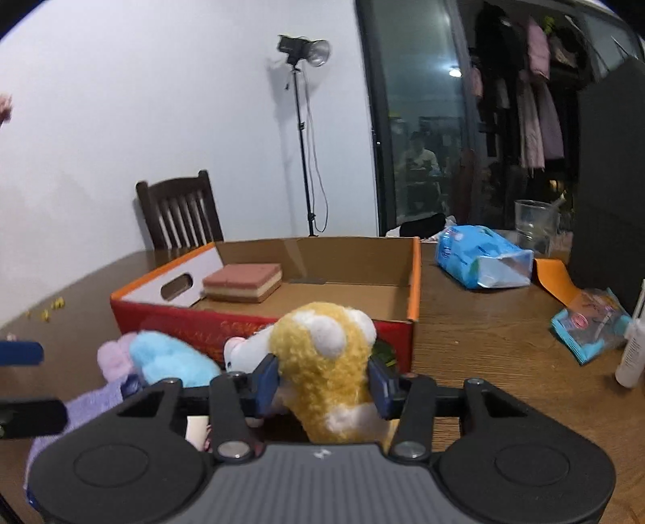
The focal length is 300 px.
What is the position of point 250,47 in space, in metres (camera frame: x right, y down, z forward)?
(-0.435, -1.457, 1.311)

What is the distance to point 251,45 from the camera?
51.56 inches

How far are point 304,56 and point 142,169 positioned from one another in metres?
1.120

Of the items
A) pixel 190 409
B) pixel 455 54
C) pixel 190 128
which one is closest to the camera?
pixel 190 409

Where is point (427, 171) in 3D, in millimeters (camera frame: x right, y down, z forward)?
(677, -774, 1755)

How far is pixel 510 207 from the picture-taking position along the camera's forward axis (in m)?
2.701

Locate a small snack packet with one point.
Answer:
(589,327)

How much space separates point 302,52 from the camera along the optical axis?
50.48 inches

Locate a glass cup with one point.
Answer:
(536, 224)

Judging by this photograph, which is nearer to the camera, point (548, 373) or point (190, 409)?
point (190, 409)

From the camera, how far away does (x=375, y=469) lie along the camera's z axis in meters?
0.049

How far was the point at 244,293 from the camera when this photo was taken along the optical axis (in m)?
0.396

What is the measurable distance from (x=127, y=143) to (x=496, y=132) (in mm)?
3135

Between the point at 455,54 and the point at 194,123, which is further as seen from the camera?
the point at 455,54

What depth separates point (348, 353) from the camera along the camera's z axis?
0.436 feet

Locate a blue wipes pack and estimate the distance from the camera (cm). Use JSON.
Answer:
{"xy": [484, 258], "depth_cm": 34.8}

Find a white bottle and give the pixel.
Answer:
(633, 359)

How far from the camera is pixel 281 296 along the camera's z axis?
1.342 feet

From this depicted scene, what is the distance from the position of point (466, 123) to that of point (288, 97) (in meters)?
1.134

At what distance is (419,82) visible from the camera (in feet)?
4.873

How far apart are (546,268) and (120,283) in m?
0.820
